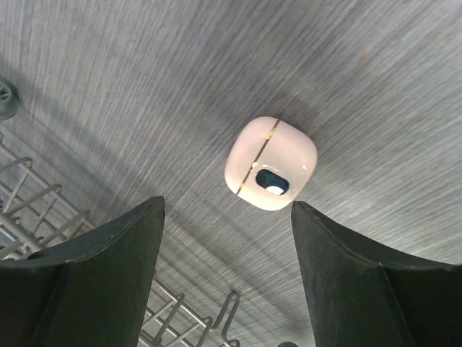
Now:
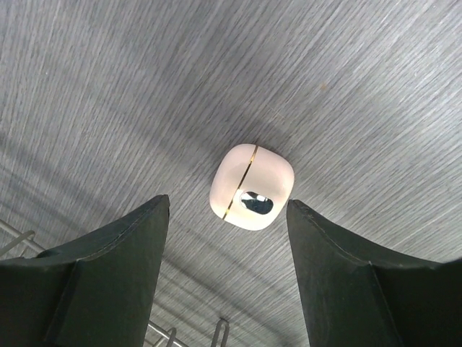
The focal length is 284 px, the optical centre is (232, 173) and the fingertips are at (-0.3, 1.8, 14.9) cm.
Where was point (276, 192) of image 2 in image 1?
[294, 173]
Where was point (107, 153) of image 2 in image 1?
[130, 115]
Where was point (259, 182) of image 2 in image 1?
[276, 161]
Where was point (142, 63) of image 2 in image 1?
[165, 20]
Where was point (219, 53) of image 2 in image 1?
[246, 11]
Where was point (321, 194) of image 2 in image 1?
[347, 180]
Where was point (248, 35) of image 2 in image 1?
out of view
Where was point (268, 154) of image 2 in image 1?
[289, 131]
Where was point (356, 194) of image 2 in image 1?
[388, 185]
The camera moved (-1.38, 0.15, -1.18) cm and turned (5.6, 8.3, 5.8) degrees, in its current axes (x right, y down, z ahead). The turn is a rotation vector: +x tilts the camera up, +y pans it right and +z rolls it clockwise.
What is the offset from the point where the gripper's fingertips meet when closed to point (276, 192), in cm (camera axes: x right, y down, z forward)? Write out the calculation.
Match in image 1: (294, 173)
Lens distortion: small
Without the rotation = (294, 173) rotated by (-5.6, -8.3, -5.8) degrees = (253, 196)
Parallax in x = 253 - 276 = -23 px
Pixels from centre = 253 - 232 = 21 px
Depth = (focal length × move right - pixels from centre × move ahead) / parallax = (284 × (-1.38) - 21 × (-1.18)) / (-23) = (-391.92 - (-24.78)) / (-23) = -367.14 / (-23) = 16.0 cm
Right of the camera = (x - centre x) × depth / focal length = (276 - 232) × 16.0 / 284 = 2.5 cm
Down from the camera = (y - centre y) × depth / focal length = (192 - 173) × 16.0 / 284 = 1.1 cm
Offset = (right, down, depth) - fingertips = (2.5, 1.1, 16.0) - (-0.3, 1.8, 14.9) = (2.8, -0.7, 1.1) cm
Between the fingers? maybe
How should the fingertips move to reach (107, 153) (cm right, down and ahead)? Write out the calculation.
Match in image 1: (130, 115)
Lens distortion: small
Without the rotation = (130, 115) rotated by (-5.6, -8.3, -5.8) degrees = (78, 154)
Parallax in x = 78 - 107 = -29 px
Pixels from centre = 78 - 232 = -154 px
Depth = (focal length × move right - pixels from centre × move ahead) / parallax = (284 × (-1.38) - (-154) × (-1.18)) / (-29) = (-391.92 - 181.72) / (-29) = -573.64 / (-29) = 19.8 cm
Right of the camera = (x - centre x) × depth / focal length = (107 - 232) × 19.8 / 284 = -8.7 cm
Down from the camera = (y - centre y) × depth / focal length = (153 - 173) × 19.8 / 284 = -1.4 cm
Offset = (right, down, depth) - fingertips = (-8.7, -1.4, 19.8) - (-0.3, 1.8, 14.9) = (-8.4, -3.2, 4.9) cm
Between the fingers? no
